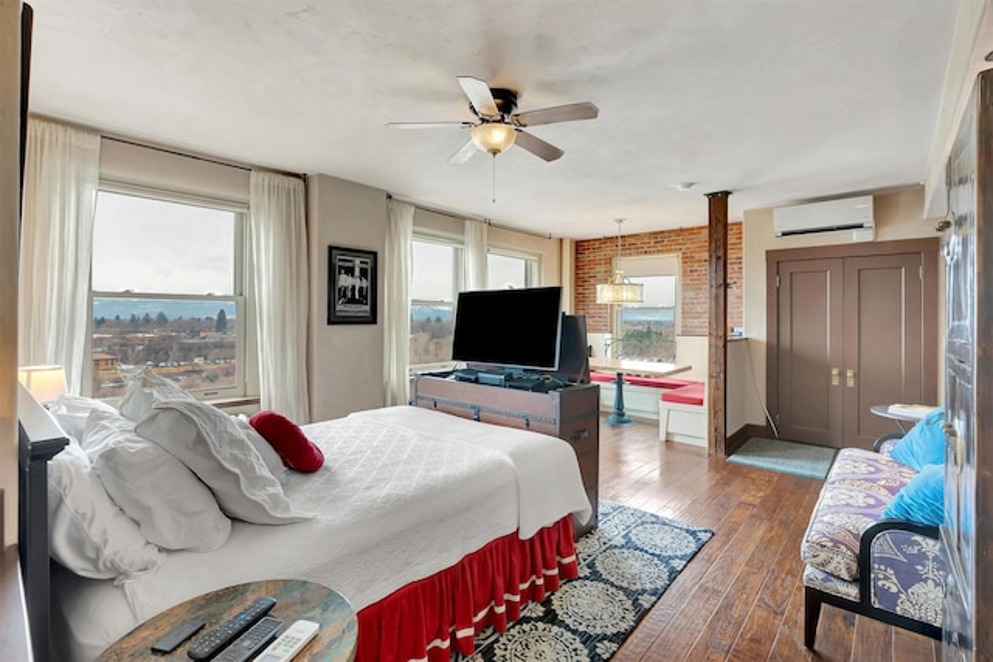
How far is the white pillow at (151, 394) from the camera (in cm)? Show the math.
Endpoints: (120, 400), (196, 400)
Physical span ~ 26.9 cm
Apparent span = 196 - 120 = 76 px
Focal length ~ 470 px
Depth = focal length * physical span / apparent span = 470 * 26.9 / 76 = 166.4 cm
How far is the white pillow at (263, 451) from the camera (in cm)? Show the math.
Endpoints: (239, 414), (286, 481)
Physical span ~ 32.0 cm
Apparent span = sqrt((286 - 239)**2 + (481 - 414)**2) = 82 px
Depth = focal length * physical span / apparent span = 470 * 32.0 / 82 = 183.4 cm
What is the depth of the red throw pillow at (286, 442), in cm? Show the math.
Endpoints: (260, 411), (315, 472)
Physical span ~ 33.5 cm
Apparent span = sqrt((315 - 260)**2 + (472 - 411)**2) = 82 px
Depth = focal length * physical span / apparent span = 470 * 33.5 / 82 = 192.0 cm
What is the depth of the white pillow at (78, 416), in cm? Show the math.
Endpoints: (67, 435), (107, 403)
Physical span ~ 19.0 cm
Apparent span = sqrt((107 - 67)**2 + (435 - 403)**2) = 51 px
Depth = focal length * physical span / apparent span = 470 * 19.0 / 51 = 175.1 cm
